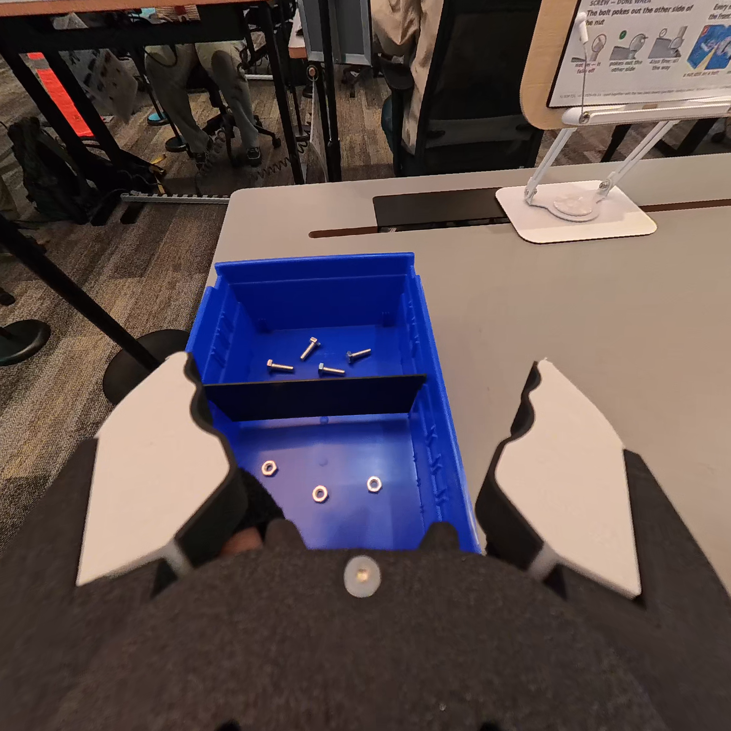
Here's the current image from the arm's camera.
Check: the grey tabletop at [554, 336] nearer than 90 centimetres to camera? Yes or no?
yes

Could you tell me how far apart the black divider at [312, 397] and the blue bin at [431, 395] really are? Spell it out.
eleven centimetres

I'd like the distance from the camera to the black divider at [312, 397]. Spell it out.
twenty-eight centimetres

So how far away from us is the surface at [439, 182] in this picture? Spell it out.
sixty centimetres

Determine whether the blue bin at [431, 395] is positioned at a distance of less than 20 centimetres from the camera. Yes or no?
no

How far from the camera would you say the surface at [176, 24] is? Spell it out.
one hundred nineteen centimetres

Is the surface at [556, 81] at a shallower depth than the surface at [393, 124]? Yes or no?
yes

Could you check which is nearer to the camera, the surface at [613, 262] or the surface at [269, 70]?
the surface at [613, 262]

